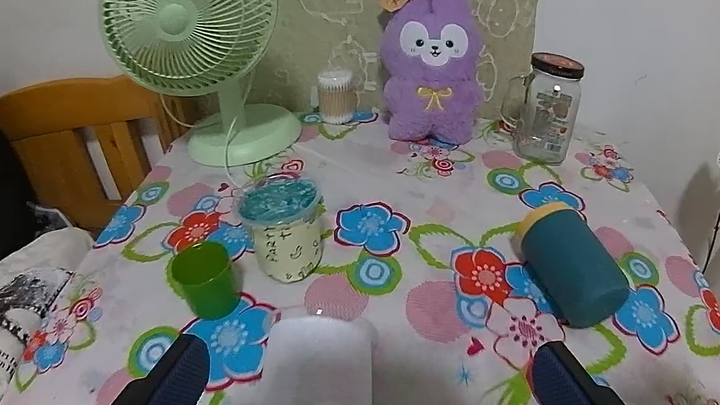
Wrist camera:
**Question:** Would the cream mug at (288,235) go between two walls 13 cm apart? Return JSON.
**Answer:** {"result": true}

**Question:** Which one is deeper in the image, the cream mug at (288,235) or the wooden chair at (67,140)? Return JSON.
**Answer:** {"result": "wooden chair"}

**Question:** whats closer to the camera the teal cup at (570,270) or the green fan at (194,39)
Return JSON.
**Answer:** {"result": "teal cup"}

